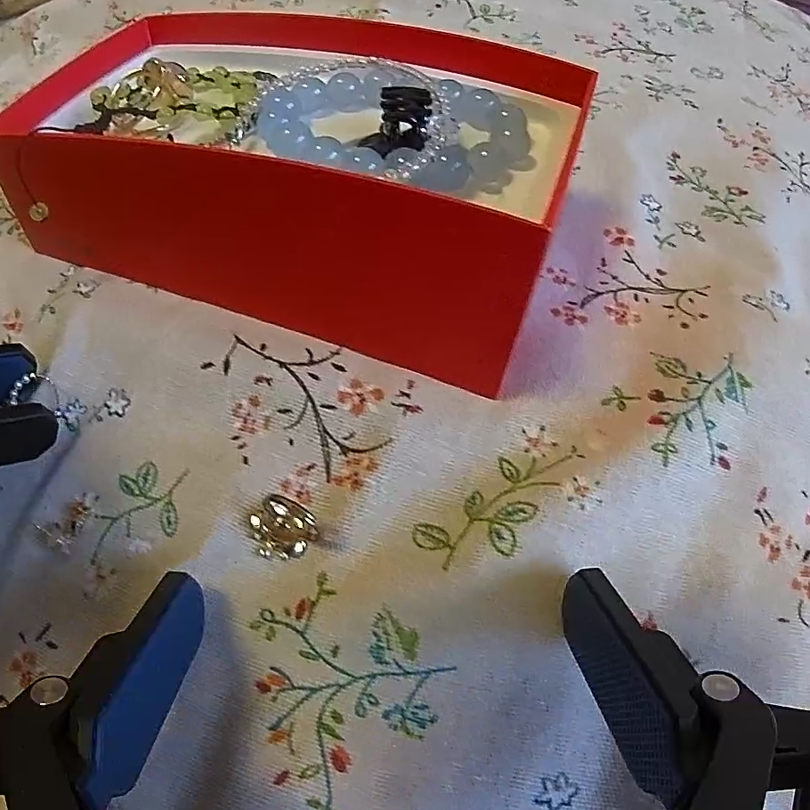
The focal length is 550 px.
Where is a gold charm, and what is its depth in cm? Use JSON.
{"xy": [281, 527], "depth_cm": 12.5}
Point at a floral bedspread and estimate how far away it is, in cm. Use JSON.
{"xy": [800, 398], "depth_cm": 13.1}
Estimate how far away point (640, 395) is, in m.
0.136
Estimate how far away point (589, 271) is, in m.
0.166
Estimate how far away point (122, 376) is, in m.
0.144
